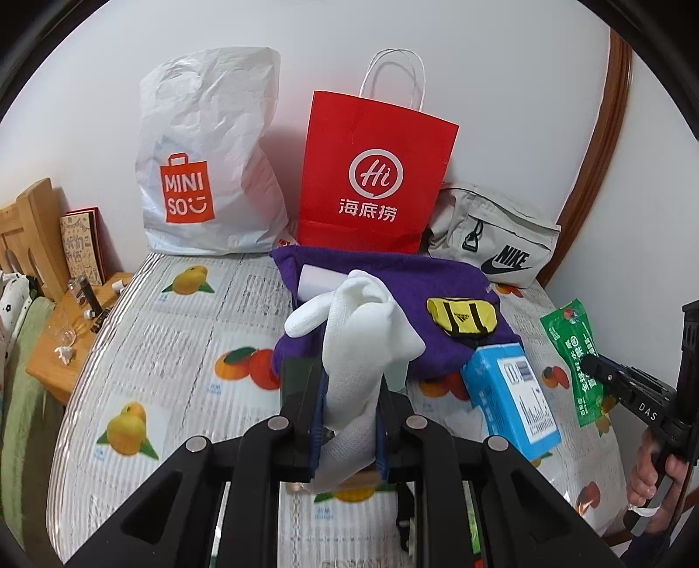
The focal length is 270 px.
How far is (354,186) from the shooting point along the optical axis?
39.9cm

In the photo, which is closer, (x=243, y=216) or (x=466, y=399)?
(x=466, y=399)

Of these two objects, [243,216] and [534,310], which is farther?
[534,310]

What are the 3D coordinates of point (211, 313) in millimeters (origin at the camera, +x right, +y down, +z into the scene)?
(-180, 13, 330)

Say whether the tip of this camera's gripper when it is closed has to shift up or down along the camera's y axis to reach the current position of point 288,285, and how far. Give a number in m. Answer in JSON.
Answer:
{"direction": "up", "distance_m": 0.059}

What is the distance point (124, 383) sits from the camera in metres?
0.23

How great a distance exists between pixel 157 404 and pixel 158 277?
219 mm

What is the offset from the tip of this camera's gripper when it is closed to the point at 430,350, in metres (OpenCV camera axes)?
(0.114, 0.028, 0.209)

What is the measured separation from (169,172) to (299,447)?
0.38 meters

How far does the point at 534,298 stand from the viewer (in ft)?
1.77

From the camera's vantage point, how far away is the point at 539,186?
0.52m

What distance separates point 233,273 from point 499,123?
24.34 inches

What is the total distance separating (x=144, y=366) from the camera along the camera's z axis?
25.0cm

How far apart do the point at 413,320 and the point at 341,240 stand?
0.633 feet

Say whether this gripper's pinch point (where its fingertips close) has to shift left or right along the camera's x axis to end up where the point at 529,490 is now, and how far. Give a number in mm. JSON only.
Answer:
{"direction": "right", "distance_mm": 48}

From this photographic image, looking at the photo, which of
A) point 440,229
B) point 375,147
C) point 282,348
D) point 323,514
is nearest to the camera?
point 323,514

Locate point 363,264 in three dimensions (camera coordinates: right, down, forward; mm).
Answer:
(30, -63, 439)

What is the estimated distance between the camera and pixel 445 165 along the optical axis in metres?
0.38

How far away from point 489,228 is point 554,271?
0.42 metres

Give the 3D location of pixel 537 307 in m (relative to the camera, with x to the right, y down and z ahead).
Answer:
(0.448, 0.010, 0.511)

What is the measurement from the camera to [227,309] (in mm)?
341

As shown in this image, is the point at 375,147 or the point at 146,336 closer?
the point at 146,336

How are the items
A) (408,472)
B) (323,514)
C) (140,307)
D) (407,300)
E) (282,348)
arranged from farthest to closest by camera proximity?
(407,300)
(140,307)
(282,348)
(323,514)
(408,472)

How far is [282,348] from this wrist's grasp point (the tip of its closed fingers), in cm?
16.2

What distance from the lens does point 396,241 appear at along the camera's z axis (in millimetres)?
473

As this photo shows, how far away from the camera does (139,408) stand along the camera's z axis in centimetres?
21.3

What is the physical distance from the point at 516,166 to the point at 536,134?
4.24 inches
